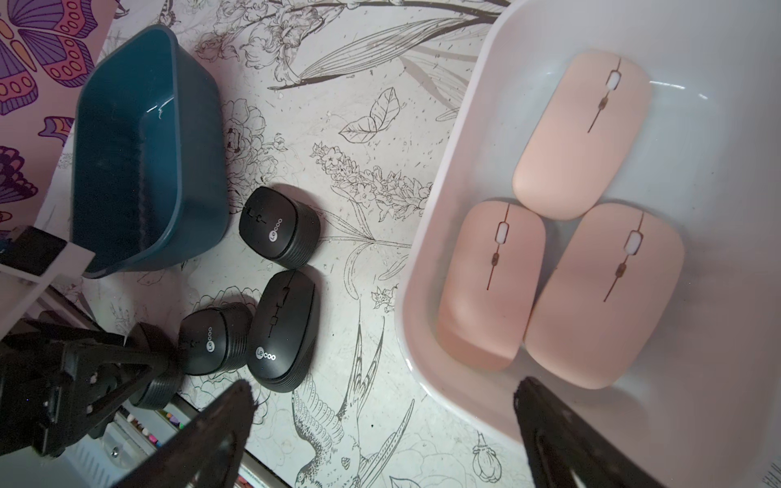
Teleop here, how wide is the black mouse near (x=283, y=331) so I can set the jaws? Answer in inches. 2.3 in.
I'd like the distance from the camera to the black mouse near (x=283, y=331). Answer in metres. 0.229 m.
